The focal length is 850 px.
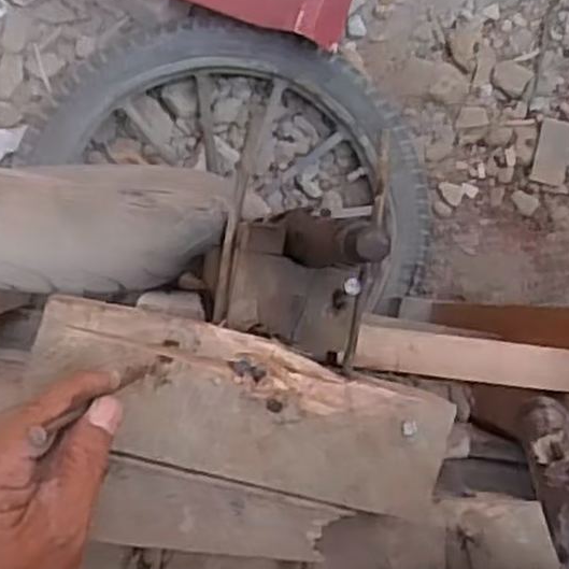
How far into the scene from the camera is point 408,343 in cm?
57.8

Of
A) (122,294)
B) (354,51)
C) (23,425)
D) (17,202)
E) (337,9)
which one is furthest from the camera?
(354,51)

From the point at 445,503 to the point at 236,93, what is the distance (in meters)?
0.777

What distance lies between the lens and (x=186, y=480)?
45.9 cm

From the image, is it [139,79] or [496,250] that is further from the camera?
[496,250]

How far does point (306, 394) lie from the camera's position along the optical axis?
0.472 meters

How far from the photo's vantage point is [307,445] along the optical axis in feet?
1.549

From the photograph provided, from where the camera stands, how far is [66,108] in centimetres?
105.0

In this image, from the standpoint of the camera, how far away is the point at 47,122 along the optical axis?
105.3 cm

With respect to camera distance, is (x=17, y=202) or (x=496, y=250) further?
(x=496, y=250)

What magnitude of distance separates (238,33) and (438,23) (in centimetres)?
31.5

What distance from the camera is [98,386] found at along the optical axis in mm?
399

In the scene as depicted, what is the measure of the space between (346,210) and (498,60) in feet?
1.052

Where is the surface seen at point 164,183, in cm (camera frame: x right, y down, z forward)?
(-14.5, -12.2, 101.5)

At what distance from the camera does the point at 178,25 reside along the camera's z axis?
3.532 ft

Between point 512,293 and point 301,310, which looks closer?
point 301,310

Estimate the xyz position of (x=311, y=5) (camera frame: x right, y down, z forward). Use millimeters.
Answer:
(33, -341, 1014)

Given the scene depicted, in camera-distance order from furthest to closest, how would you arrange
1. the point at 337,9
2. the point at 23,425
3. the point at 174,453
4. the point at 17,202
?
the point at 337,9 > the point at 17,202 > the point at 174,453 > the point at 23,425

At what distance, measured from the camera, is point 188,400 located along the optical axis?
45.9 centimetres

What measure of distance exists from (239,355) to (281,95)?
29.22 inches

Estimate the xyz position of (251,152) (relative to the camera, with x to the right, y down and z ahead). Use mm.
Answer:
(-47, -186, 1181)

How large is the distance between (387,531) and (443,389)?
96 mm

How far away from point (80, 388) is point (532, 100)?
38.99 inches
